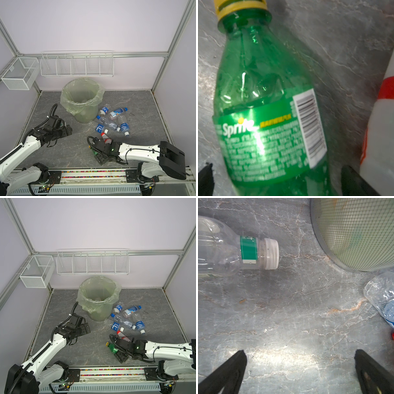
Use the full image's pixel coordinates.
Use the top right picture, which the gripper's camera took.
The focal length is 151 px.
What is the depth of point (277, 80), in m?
0.07
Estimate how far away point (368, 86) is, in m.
0.12
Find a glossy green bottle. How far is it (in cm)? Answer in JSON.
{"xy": [264, 98], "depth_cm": 6.6}
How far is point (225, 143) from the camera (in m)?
0.07
